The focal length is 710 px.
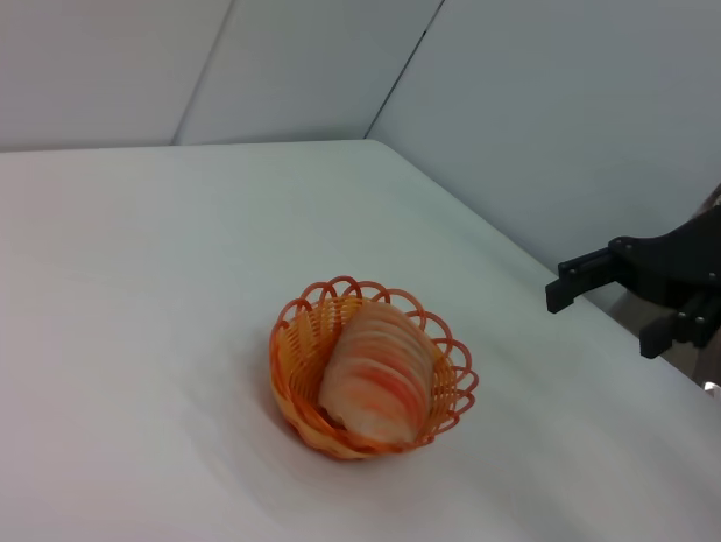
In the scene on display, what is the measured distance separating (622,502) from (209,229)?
1.295 ft

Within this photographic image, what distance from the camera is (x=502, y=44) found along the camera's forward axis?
35.87 inches

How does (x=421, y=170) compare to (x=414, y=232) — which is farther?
(x=421, y=170)

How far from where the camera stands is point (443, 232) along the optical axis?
33.23 inches

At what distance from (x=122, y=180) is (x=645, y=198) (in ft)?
1.961

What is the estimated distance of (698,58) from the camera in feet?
2.597

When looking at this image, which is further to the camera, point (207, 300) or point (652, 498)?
point (652, 498)

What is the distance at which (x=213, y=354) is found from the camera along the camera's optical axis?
1.496ft

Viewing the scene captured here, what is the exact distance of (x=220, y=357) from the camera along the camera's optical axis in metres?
0.458

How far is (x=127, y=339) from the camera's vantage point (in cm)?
42.7

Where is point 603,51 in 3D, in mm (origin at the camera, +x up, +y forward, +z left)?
(257, 845, -285)

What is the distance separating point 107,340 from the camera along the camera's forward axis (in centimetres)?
41.8

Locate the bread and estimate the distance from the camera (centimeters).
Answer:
[377,372], 43.9 centimeters

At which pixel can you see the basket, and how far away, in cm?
[292, 345], 45.9 cm

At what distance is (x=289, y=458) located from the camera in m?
0.417

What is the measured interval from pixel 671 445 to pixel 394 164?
0.480m

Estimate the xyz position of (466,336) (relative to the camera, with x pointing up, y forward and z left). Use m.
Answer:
(-0.061, 0.657, -0.098)

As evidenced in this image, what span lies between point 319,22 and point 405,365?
432 mm
